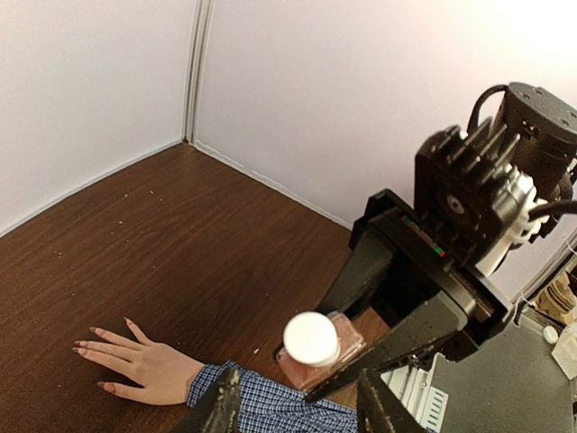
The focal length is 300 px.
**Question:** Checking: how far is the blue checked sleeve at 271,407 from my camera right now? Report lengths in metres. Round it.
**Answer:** about 0.32 m

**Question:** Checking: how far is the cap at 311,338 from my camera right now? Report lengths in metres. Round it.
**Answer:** about 0.09 m

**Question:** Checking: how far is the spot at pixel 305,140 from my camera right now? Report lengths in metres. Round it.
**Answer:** about 0.69 m

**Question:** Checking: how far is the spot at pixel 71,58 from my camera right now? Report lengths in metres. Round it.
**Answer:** about 0.42 m

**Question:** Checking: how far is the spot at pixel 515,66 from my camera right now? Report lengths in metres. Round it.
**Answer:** about 0.40 m

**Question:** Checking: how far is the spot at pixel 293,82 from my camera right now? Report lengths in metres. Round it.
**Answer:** about 0.63 m

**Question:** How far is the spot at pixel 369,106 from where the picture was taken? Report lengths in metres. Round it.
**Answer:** about 0.58 m

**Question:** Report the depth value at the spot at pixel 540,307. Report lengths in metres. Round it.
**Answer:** about 0.62 m

